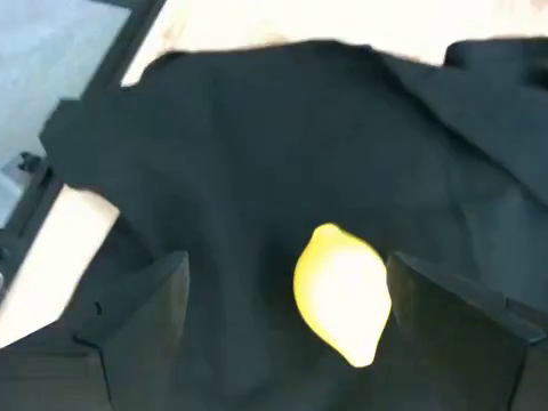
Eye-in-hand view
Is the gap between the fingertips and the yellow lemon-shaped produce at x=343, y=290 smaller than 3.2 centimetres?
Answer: nope
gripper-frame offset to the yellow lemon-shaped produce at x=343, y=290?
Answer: right: 2.4 centimetres, then down: 3.3 centimetres, then forward: 3.9 centimetres
